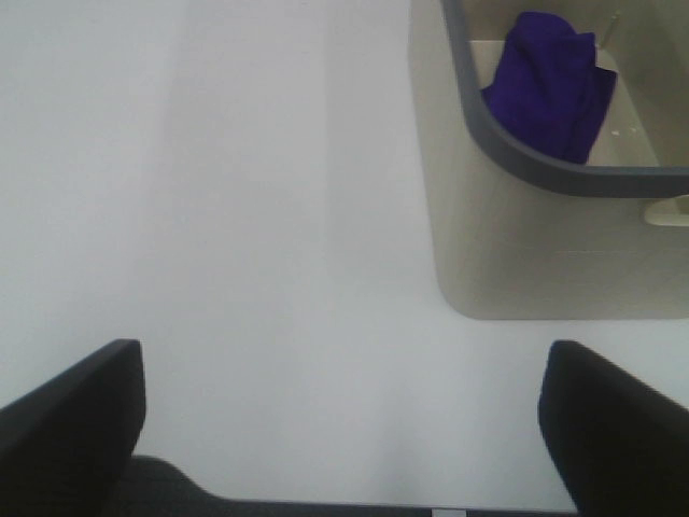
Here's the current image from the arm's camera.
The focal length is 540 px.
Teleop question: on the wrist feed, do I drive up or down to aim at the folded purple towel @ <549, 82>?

up

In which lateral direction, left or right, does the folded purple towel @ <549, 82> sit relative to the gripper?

right

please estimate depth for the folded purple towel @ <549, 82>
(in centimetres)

approximately 45.9 centimetres

